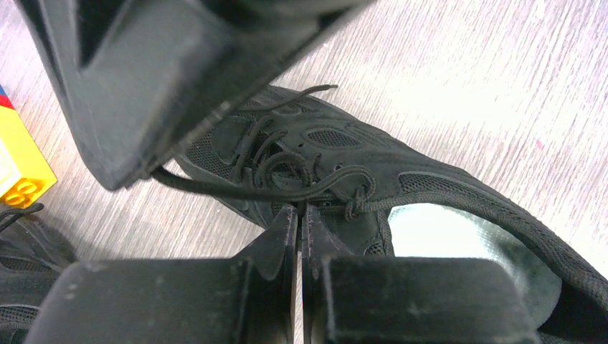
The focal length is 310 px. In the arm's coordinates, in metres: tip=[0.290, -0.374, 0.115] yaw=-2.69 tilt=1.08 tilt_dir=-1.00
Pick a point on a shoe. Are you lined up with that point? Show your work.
Shoe: pixel (36, 252)
Going straight down, the gripper lands at: (325, 219)
Error right in the image ≈ -0.214 m
Error up in the image ≈ -0.026 m
Image right, in the arm's axes = (cos(yaw), sin(yaw)) = (cos(-2.69), sin(-2.69)) = (-0.900, -0.436)
Image up, in the arm's axes = (-sin(yaw), cos(yaw)) = (0.436, -0.900)
Move = error right × image right + error up × image up = -0.214 × (-0.900, -0.436) + (-0.026) × (0.436, -0.900) = (0.181, 0.117) m
Goal = tip + move = (0.290, -0.374) + (0.181, 0.117) = (0.471, -0.257) m
Length of the move = √(0.181² + 0.117²) = 0.216 m
Lined up (within 0.02 m)? 0.216 ≥ 0.02, so no
